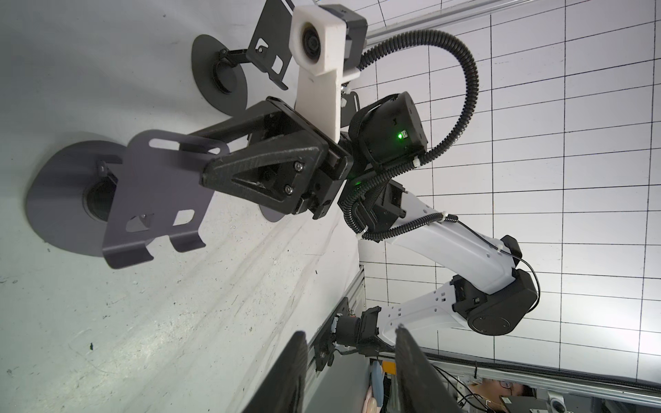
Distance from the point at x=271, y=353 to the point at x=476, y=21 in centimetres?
Roughly 92.0 centimetres in a straight line.

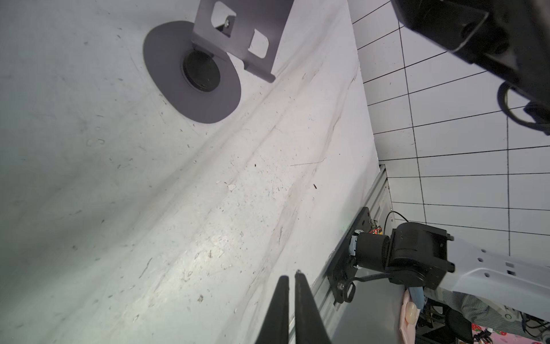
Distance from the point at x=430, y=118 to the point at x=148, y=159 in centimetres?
Roughly 57.4 centimetres in a straight line.

